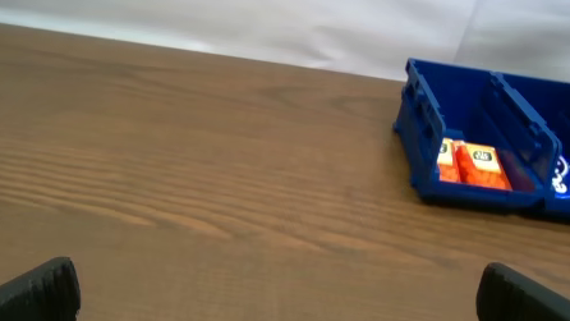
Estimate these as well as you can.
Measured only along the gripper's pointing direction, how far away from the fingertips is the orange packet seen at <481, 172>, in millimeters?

261 mm

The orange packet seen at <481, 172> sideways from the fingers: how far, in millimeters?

right by 175 mm

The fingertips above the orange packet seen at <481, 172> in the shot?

no

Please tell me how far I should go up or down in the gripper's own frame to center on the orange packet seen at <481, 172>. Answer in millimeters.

down by 124 mm

